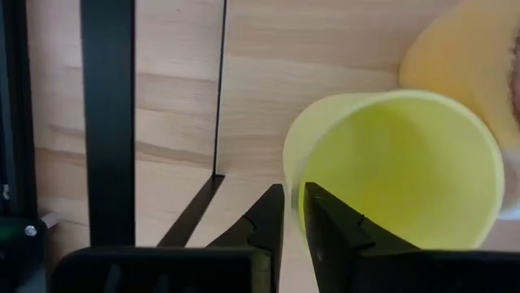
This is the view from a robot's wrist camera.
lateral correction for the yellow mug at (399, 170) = Right by 3 inches
